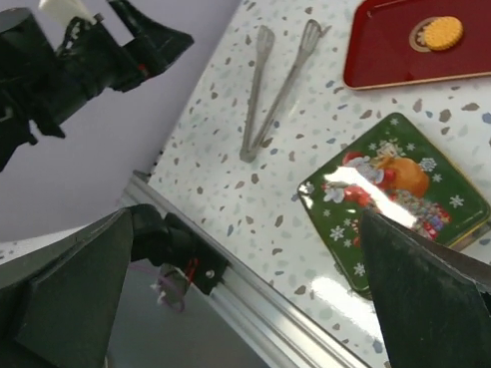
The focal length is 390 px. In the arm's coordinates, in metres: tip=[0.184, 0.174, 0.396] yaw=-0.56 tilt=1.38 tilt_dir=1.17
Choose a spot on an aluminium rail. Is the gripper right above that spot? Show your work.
Aluminium rail: at (320, 335)
Going straight down, the gripper lands at: (479, 307)
Offset right in the picture ≈ -0.195 m
Offset up in the picture ≈ -0.020 m
Picture right, in the arm's axes = (cos(yaw), sin(yaw)) = (cos(-0.56), sin(-0.56)) = (0.847, -0.531)
Picture up, in the arm's axes = (-sin(yaw), cos(yaw)) = (0.531, 0.847)
Move = offset right × picture right + offset up × picture up = -0.195 × (0.847, -0.531) + (-0.020) × (0.531, 0.847) = (-0.176, 0.087) m
New position = tip + move = (0.184, 0.174) + (-0.176, 0.087) = (0.008, 0.261) m
Distance to move = √((-0.176)² + 0.087²) = 0.196 m
Lined up (within 0.02 m)? 0.196 ≥ 0.02, so no
